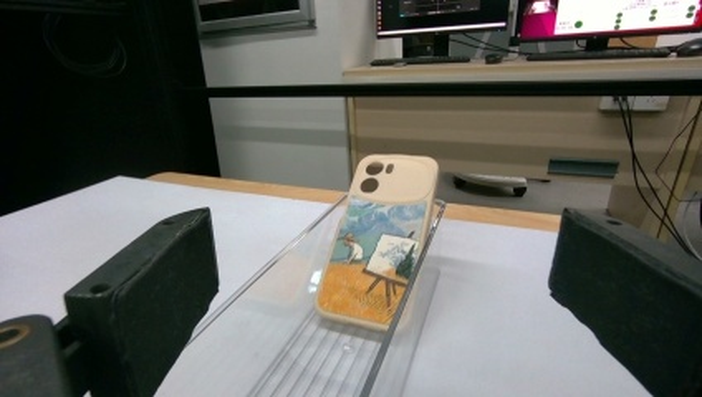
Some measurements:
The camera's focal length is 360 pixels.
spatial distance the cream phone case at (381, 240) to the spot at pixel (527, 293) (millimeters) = 135
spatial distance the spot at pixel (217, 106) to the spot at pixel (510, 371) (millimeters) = 1881
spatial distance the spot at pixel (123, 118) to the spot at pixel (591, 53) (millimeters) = 1868
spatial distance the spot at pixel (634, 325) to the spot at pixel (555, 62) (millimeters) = 1526
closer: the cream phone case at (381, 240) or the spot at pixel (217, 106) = cream phone case at (381, 240)
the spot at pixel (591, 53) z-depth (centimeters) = 132.3
